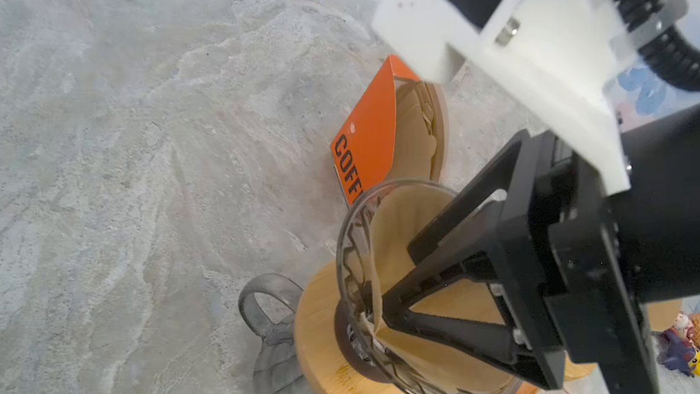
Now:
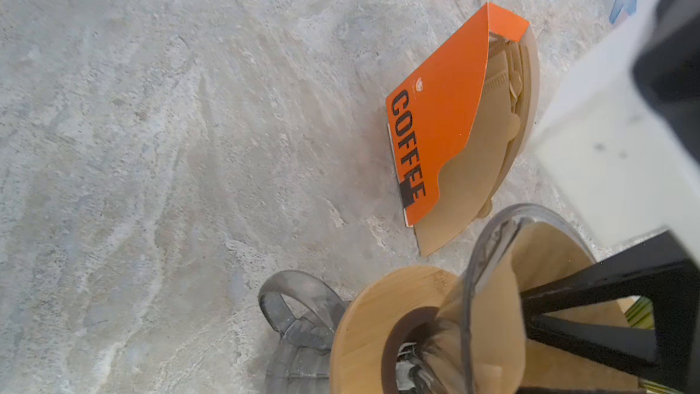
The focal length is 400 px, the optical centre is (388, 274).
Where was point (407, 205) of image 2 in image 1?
hidden
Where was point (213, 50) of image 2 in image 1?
[181, 128]
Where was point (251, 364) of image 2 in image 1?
[234, 369]
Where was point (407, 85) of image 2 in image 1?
[344, 130]
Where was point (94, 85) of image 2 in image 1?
[87, 167]
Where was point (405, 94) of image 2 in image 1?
[343, 138]
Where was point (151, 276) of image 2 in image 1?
[142, 306]
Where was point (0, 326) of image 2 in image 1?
[22, 356]
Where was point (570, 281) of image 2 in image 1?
[447, 223]
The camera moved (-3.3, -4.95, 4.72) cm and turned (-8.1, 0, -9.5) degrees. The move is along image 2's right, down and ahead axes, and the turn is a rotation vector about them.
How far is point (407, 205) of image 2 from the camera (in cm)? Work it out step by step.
Match in image 1: hidden, so can't triangulate
Depth ≈ 34.0 cm
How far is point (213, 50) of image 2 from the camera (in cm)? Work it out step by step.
Match in image 1: (181, 128)
Lens distortion: small, but non-square pixels can throw off triangulation
Depth ≈ 29.1 cm
